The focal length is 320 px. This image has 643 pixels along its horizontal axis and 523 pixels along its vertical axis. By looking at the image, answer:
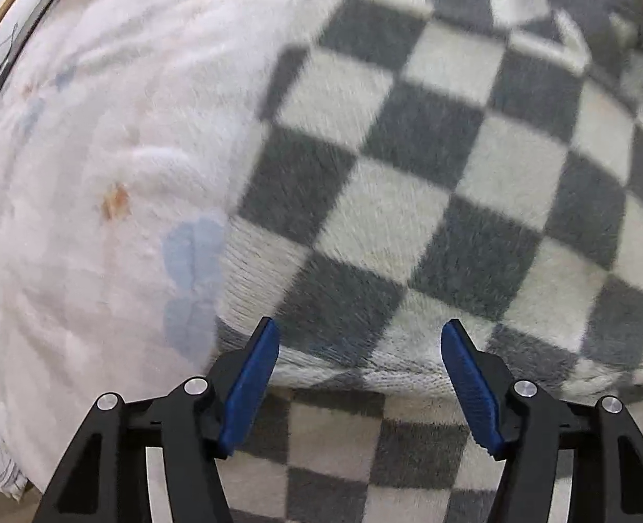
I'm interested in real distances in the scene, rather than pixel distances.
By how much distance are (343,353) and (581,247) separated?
0.148 m

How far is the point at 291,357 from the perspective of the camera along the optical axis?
162 mm

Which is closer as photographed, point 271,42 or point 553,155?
point 553,155

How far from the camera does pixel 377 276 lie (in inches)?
6.17

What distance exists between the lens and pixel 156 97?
229 millimetres

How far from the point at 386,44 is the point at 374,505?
11.51 inches

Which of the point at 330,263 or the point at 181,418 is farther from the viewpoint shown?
the point at 330,263

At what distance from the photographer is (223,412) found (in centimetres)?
7.8

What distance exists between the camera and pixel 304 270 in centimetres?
16.8

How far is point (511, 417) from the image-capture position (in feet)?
0.218

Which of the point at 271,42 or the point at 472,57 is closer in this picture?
the point at 472,57

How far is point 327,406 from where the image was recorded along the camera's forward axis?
0.160 metres

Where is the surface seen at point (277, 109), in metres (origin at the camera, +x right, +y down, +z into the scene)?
(-0.030, -0.096, 0.187)

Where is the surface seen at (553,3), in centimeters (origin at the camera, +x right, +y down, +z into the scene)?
(17.7, -20.5, 13.8)

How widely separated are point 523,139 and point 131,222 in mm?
277

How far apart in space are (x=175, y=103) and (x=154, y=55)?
0.318 ft

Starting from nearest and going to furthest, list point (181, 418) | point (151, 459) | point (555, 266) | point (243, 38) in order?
point (181, 418)
point (555, 266)
point (151, 459)
point (243, 38)

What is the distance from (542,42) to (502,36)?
0.103 feet

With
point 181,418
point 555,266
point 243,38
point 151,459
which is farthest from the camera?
point 243,38

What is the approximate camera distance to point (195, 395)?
7.9 centimetres

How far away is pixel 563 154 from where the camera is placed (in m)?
0.144

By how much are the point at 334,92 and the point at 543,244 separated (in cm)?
15.3

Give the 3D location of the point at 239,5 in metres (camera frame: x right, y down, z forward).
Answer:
(-0.087, -0.238, 0.225)
